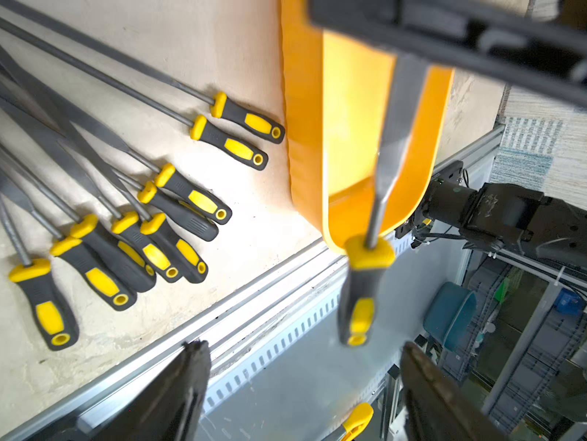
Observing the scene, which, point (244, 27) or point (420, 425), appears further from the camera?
point (244, 27)

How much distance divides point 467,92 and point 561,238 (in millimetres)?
240

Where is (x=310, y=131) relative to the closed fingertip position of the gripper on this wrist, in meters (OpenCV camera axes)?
(0.007, -0.109, 0.079)

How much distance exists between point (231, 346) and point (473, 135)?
52.3cm

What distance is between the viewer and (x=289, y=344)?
330 millimetres

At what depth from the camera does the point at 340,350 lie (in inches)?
16.53

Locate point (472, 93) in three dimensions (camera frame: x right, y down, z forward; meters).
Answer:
(0.297, -0.196, 0.388)

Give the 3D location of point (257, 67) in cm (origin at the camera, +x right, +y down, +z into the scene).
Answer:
(-2.6, -10.7, 18.4)

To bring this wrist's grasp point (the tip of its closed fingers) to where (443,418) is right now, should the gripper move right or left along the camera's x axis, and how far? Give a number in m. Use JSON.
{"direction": "right", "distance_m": 0.038}

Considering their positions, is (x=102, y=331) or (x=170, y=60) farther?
(x=102, y=331)

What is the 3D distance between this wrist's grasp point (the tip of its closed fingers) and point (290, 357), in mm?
275

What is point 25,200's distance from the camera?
0.142 metres

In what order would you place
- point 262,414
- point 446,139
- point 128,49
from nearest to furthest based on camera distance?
1. point 128,49
2. point 262,414
3. point 446,139

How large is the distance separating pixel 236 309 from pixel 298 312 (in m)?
0.087

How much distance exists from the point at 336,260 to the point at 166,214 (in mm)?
217

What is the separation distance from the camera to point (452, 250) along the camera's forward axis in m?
0.585

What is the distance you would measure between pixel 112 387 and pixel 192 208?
15.8cm

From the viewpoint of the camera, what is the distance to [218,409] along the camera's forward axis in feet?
0.961

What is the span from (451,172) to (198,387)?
0.479m

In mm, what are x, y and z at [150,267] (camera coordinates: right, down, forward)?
(-102, 31, 184)

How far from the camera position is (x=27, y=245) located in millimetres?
151

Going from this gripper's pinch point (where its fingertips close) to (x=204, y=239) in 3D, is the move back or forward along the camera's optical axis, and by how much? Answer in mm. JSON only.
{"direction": "forward", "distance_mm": 99}

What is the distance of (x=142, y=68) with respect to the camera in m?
0.147

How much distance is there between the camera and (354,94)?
0.240m

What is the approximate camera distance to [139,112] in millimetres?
155

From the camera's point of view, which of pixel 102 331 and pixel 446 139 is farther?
pixel 446 139

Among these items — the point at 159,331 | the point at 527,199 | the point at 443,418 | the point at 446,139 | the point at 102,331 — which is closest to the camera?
the point at 443,418
